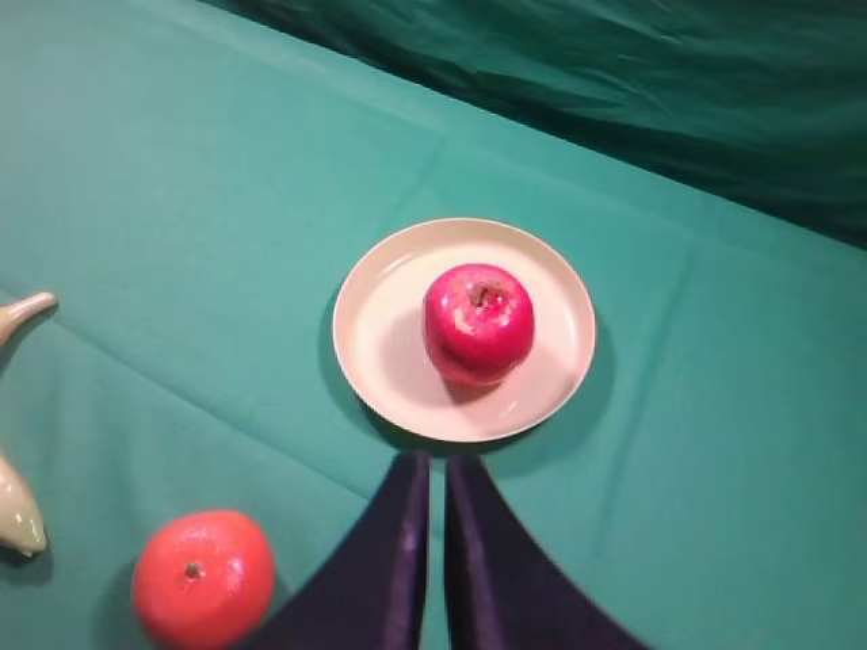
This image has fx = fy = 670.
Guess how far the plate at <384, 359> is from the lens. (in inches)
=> Approximately 18.7 in
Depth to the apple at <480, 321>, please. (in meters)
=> Approximately 0.412 m
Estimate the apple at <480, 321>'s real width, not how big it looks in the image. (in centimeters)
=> Approximately 7.1 cm
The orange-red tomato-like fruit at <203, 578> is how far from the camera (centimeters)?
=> Approximately 35.0 cm
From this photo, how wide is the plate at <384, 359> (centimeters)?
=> Approximately 18.4 cm
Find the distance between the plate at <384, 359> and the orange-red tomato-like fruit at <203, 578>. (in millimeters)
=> Approximately 184 mm
